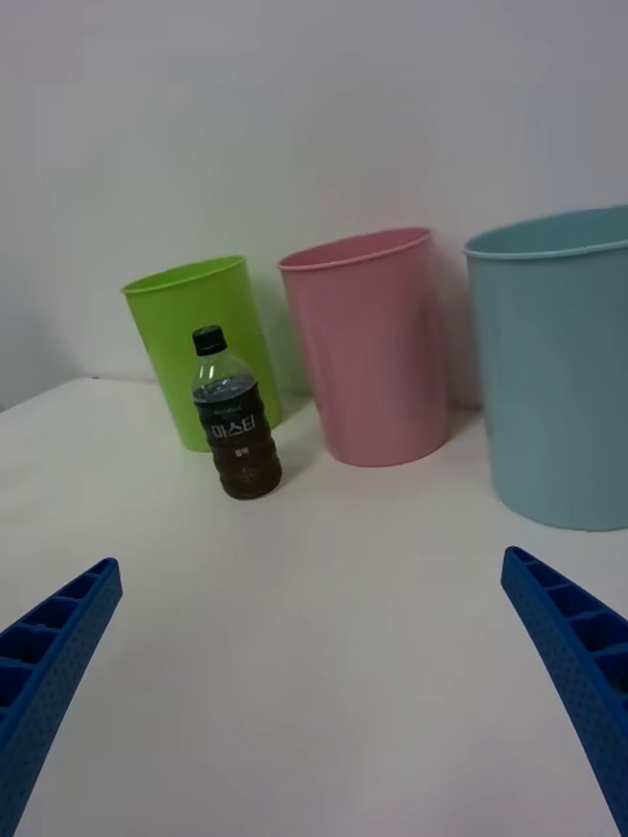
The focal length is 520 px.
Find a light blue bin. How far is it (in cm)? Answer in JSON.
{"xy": [552, 318], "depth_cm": 33.4}
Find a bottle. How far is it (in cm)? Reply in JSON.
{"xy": [228, 399], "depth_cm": 50.0}
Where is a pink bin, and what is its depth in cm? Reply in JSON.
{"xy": [369, 330], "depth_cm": 48.2}
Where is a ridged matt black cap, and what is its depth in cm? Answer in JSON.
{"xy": [209, 338], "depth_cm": 49.3}
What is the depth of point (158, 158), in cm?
71.9
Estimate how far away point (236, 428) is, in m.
0.512
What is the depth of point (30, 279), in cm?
106.8
